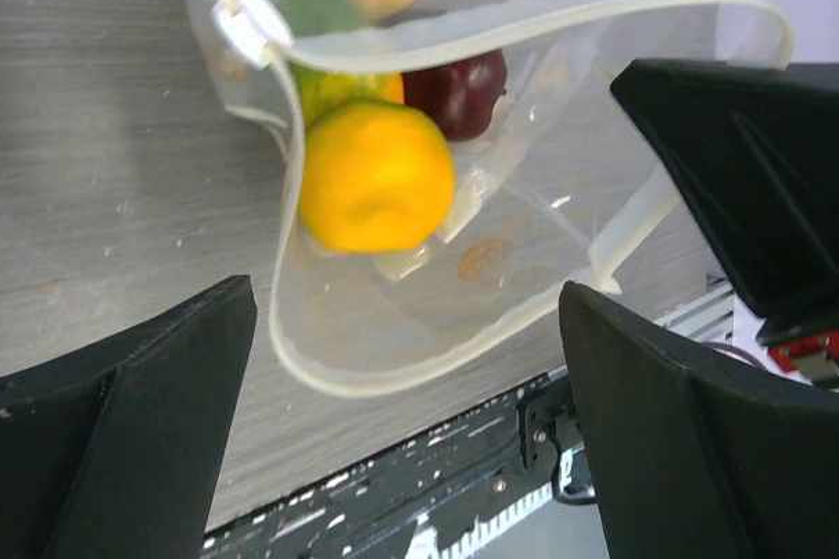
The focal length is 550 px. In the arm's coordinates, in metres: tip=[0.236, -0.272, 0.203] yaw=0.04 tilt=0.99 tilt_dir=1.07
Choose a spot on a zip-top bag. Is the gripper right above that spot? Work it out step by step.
Zip-top bag: pixel (544, 160)
Spot straight below the gripper: (196, 234)
Gap right in the image ≈ 0.282 m
Gap up in the image ≈ 0.050 m
Image right, in the arm's axes = (cos(yaw), sin(yaw)) = (cos(0.04), sin(0.04)) = (0.999, 0.040)
Image up, in the arm's axes = (-sin(yaw), cos(yaw)) = (-0.040, 0.999)
Move = gap right × image right + gap up × image up = 0.282 × (0.999, 0.040) + 0.050 × (-0.040, 0.999) = (0.280, 0.061) m
Goal = tip + move = (0.236, -0.272) + (0.280, 0.061) = (0.516, -0.211) m
Distance to move = √(0.280² + 0.061²) = 0.287 m
Lined up (within 0.02 m)? 0.287 ≥ 0.02, so no
